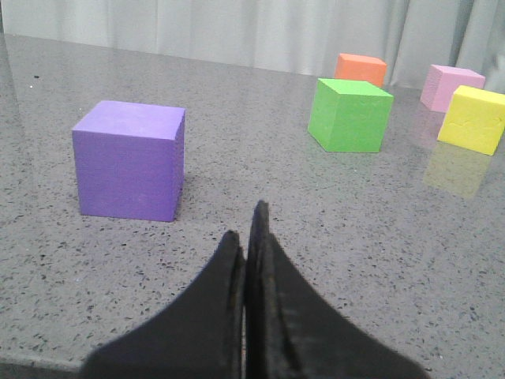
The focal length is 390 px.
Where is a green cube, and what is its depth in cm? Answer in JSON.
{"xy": [351, 110], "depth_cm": 38.4}
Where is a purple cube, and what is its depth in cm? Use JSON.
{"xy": [129, 144], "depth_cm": 23.1}
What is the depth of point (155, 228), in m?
0.249
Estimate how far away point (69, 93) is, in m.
0.468
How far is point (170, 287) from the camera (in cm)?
20.5
